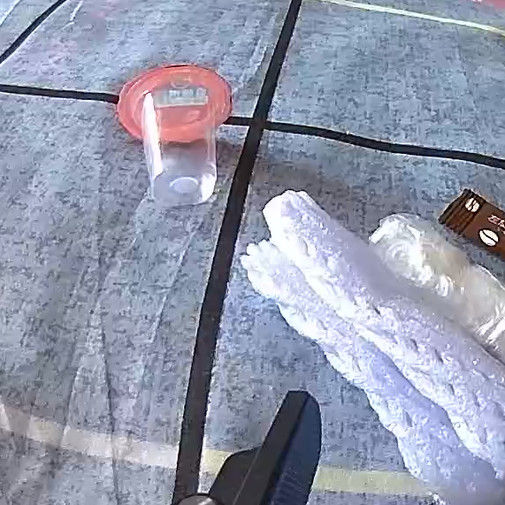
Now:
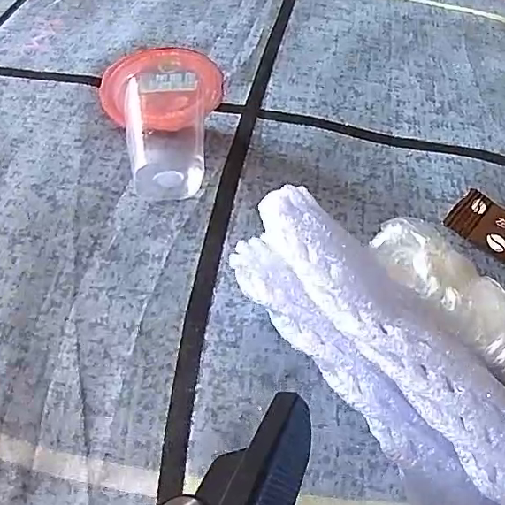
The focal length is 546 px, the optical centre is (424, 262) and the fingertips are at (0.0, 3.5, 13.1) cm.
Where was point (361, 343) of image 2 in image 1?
[359, 325]
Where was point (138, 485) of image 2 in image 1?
[159, 459]
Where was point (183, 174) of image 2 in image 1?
[197, 181]
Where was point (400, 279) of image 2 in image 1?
[396, 269]
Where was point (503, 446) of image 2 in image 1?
[491, 407]
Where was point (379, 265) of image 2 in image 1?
[377, 258]
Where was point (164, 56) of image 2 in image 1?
[177, 73]
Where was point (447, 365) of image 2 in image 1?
[436, 337]
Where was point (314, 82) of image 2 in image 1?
[316, 95]
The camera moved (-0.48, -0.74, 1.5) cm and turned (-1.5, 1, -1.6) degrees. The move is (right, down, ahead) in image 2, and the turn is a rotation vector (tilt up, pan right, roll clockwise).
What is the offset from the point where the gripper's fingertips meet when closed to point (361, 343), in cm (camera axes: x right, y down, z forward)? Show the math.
Same point in image 1: (359, 325)
Lens distortion: small
Without the rotation = (359, 325) rotated by (1.5, -1, 1.6) degrees = (348, 309)
Shift in y = 309 − 343 = -34 px
Pixels from centre = 309 − 262 = 47 px
Depth = (focal length × move down − pixels from centre × move ahead) ÷ shift = (546 × (-0.74) − 47 × 1.5) ÷ (-34) = (-404.04 − 70.5) ÷ (-34) = -474.54 ÷ (-34) = 14.0 cm
Right of the camera = (x − centre x) × depth ÷ focal length = (361 − 424) × 14.0 ÷ 546 = -1.6 cm
Down from the camera = (y − centre y) × depth ÷ focal length = (343 − 262) × 14.0 ÷ 546 = 2.1 cm
From the fingertips = (right, down, depth) − fingertips = (-1.6, 2.1, 14.0) − (0.0, 3.5, 13.1) = (-1.6, -1.4, 0.9) cm
Between the fingers? maybe
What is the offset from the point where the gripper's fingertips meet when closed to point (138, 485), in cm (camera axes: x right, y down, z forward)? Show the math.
Same point in image 1: (159, 459)
Lens distortion: too large to triangulate
Depth ≈ 11.5 cm
Right of the camera ≈ -7.2 cm
Down from the camera ≈ 5.6 cm
From the fingertips = (right, down, depth) − fingertips = (-7.2, 5.6, 11.5) − (0.0, 3.5, 13.1) = (-7.2, 2.1, -1.6) cm
Between the fingers? no
